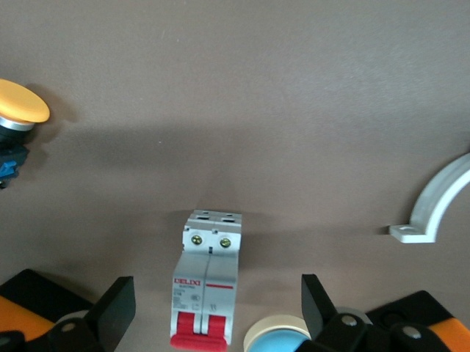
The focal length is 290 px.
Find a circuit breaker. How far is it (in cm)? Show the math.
Position in the image: (207, 282)
Endpoints: (172, 277), (237, 284)
Span in the image = √((237 - 172)² + (284 - 277)²) = 65 px
Physical span ≈ 3.6 cm
Depth = focal length · physical span / span in the image = 290 · 3.6 / 65 = 16.1 cm
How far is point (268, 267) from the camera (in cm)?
22.3
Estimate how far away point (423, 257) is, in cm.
21.6
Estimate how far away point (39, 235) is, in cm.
22.5
